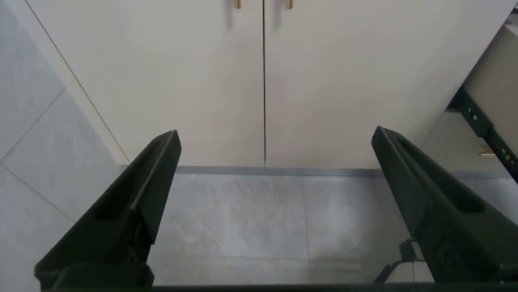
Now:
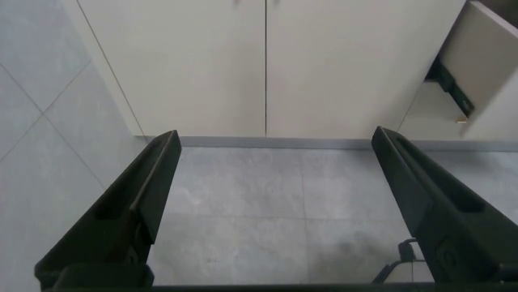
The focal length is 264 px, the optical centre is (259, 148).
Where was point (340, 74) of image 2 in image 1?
[349, 104]
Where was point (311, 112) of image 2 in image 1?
[315, 142]
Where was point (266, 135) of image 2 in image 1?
[265, 164]
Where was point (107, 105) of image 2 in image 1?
[86, 137]
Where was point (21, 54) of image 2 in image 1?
out of view
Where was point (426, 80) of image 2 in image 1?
[449, 108]
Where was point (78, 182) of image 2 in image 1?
[49, 232]
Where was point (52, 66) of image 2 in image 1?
[11, 104]
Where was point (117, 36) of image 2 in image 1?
[93, 65]
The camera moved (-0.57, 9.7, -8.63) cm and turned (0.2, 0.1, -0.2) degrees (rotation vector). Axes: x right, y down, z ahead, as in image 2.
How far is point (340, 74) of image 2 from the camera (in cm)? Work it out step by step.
In image 1: (349, 104)
Lens distortion: small
With the camera's turn undone = (349, 104) rotated by (-0.2, -0.1, 0.2) degrees = (349, 105)
Disparity in y = 105 - 74 = 31 px
Pixels from centre = 105 - 148 = -43 px
Depth = (focal length * move down - pixels from centre * move ahead) / disparity = (264 * 9.7 - (-43) * (-8.63)) / 31 = (2560.8 - 371.09) / 31 = 2189.71 / 31 = 70.6 cm
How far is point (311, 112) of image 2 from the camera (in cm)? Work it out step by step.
In image 1: (315, 142)
Lens distortion: small
With the camera's turn undone = (315, 142) rotated by (-0.2, -0.1, 0.2) degrees = (315, 143)
Disparity in y = 143 - 112 = 31 px
Pixels from centre = 143 - 148 = -5 px
Depth = (focal length * move down - pixels from centre * move ahead) / disparity = (264 * 9.7 - (-5) * (-8.63)) / 31 = (2560.8 - 43.15) / 31 = 2517.65 / 31 = 81.2 cm
